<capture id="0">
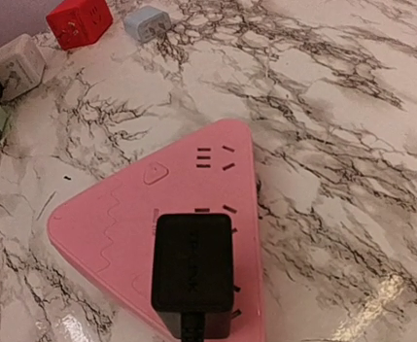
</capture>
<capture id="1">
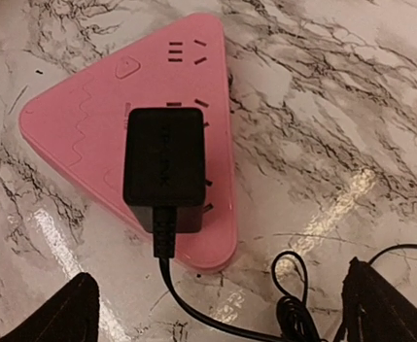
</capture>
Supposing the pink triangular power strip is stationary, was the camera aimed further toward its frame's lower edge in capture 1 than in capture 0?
yes
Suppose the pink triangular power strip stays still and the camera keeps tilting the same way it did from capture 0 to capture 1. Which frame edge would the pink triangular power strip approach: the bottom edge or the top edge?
the top edge
